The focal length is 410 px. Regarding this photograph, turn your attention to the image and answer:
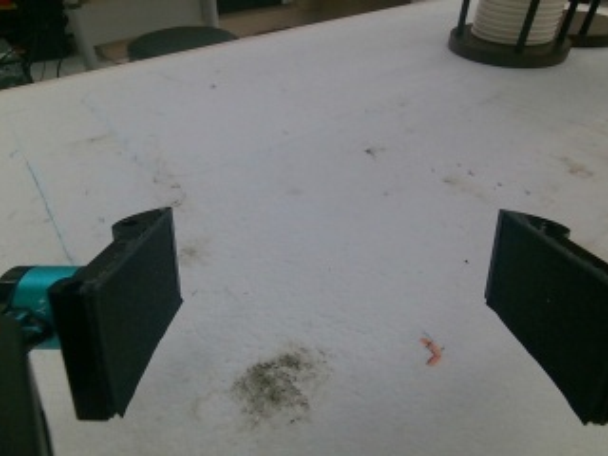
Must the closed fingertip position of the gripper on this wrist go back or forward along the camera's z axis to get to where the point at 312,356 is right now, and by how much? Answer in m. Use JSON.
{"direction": "forward", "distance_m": 0.023}

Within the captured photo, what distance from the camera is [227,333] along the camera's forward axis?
14.2cm

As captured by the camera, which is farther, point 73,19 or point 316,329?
point 73,19

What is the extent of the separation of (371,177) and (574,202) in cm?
10.3

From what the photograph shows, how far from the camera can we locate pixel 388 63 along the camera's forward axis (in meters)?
0.39

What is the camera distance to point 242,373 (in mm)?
130

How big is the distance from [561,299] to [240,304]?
0.10 m

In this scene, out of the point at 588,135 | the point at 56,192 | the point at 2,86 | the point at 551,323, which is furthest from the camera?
the point at 2,86

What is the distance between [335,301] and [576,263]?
0.09 metres

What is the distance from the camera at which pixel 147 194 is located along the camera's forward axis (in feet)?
0.69

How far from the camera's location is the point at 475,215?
199 mm

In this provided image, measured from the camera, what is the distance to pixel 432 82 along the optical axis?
34.9 centimetres

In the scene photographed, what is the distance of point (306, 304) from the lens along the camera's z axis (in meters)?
0.15

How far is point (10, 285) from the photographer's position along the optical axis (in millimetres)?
75

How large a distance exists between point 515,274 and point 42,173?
23.8 centimetres

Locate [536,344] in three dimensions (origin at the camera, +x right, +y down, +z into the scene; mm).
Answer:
(49, 25, 87)

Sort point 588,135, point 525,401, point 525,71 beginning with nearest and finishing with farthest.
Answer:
point 525,401
point 588,135
point 525,71

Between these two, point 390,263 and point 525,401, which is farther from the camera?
point 390,263

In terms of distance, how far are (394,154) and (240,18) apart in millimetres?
2036

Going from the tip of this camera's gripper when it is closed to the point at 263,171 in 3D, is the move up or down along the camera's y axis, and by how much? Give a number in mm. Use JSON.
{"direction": "up", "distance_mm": 38}

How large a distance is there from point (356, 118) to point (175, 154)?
0.13 meters

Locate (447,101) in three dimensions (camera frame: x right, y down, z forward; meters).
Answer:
(0.110, -0.097, 0.317)

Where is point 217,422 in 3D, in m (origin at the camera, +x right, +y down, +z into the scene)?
(-0.025, 0.056, 0.117)

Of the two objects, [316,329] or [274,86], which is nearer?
[316,329]

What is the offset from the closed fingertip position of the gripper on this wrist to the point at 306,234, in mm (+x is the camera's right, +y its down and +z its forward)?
(-7, -3, 73)

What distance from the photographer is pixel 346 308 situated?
0.15 meters

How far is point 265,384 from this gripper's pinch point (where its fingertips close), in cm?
4.9
